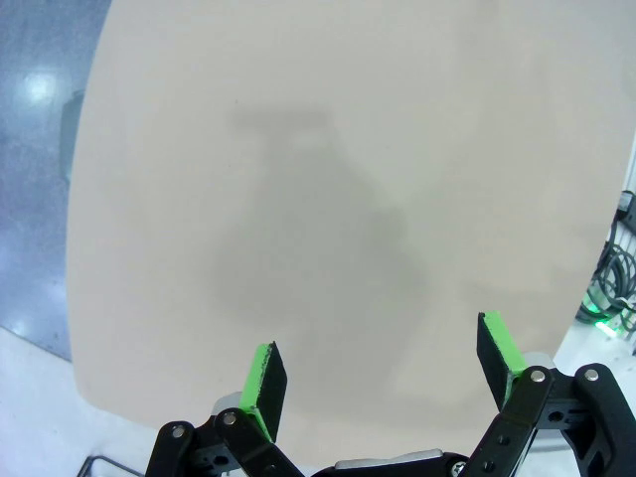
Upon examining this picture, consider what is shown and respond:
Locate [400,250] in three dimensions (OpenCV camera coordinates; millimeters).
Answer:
(78, 6, 338)

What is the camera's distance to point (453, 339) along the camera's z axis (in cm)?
37.0

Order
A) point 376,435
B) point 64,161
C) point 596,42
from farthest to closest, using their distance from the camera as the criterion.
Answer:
point 64,161
point 376,435
point 596,42

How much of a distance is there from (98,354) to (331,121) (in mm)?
371

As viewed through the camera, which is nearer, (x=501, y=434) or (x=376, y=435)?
(x=501, y=434)

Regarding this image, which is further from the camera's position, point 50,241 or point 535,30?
point 50,241

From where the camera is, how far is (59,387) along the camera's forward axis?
4.804 ft

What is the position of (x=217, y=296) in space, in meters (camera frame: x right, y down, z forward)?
(-0.101, 0.052, 0.346)

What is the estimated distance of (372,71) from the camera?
288 mm

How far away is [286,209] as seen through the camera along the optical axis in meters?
0.322

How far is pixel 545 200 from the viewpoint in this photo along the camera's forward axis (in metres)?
0.326

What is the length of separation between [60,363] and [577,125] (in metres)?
2.074

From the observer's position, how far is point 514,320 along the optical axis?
0.366 m

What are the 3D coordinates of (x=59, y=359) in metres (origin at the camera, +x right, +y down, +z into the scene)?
(-1.305, 0.575, 1.411)

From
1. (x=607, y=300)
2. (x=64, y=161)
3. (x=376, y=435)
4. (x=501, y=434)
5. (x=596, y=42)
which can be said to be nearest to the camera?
(x=501, y=434)

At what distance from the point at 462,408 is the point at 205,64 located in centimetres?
48.1

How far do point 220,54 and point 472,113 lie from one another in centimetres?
23.5

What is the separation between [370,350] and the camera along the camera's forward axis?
0.369 meters

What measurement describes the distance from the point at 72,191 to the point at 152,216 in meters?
0.100

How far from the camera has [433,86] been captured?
293 mm

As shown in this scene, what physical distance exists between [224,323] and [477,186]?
28.6 cm

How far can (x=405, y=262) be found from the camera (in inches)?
13.44

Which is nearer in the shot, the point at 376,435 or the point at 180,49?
the point at 180,49
